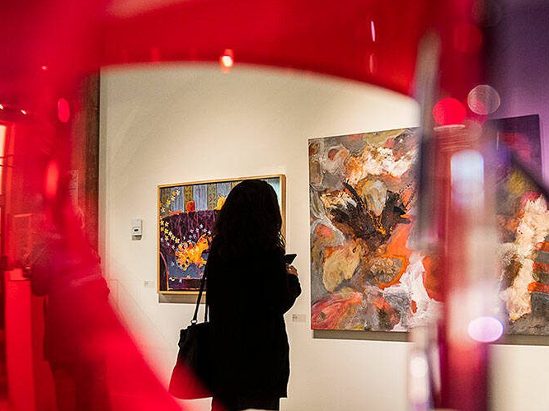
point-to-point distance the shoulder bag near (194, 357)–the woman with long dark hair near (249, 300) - 45 centimetres
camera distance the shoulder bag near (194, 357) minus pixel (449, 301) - 239 centimetres
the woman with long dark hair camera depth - 354 centimetres
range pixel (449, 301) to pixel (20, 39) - 86 centimetres
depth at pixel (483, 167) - 149 centimetres
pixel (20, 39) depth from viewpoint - 137 centimetres
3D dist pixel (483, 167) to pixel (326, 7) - 45 centimetres
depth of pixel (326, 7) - 159 centimetres
